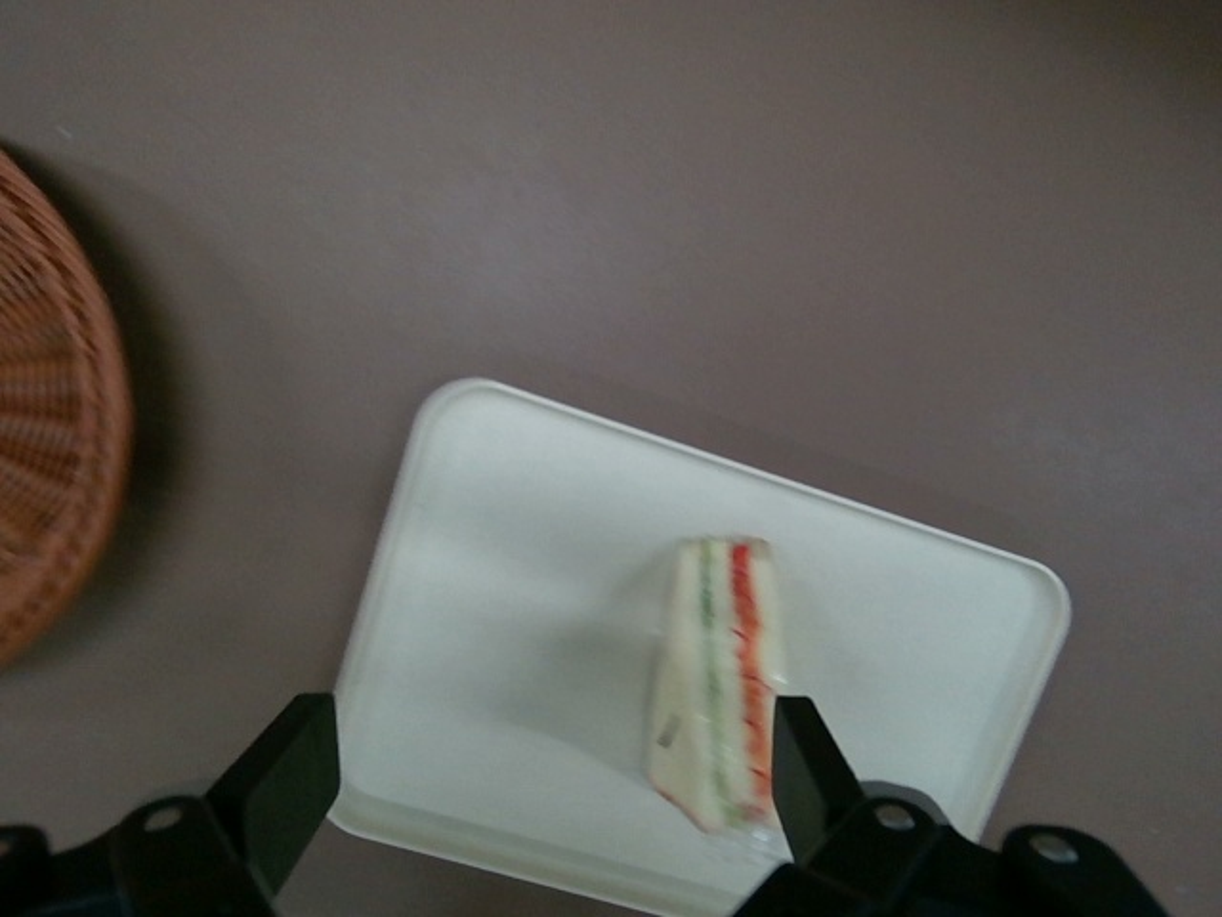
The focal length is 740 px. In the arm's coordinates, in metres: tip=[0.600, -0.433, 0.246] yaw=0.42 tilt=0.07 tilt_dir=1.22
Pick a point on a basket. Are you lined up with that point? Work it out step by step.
Basket: pixel (65, 402)
Where the gripper would land: (569, 514)
Error right in the picture ≈ -0.249 m
Error up in the picture ≈ 0.065 m
Picture right, in the arm's axes = (cos(yaw), sin(yaw)) = (cos(0.42), sin(0.42)) = (0.913, 0.408)
Picture up, in the arm's axes = (-sin(yaw), cos(yaw)) = (-0.408, 0.913)
Move = error right × picture right + error up × picture up = -0.249 × (0.913, 0.408) + 0.065 × (-0.408, 0.913) = (-0.254, -0.042) m
Target = tip + move = (0.600, -0.433) + (-0.254, -0.042) = (0.346, -0.475) m
Length of the move = √((-0.254)² + (-0.042)²) = 0.257 m
Lined up (within 0.02 m)? 0.257 ≥ 0.02, so no
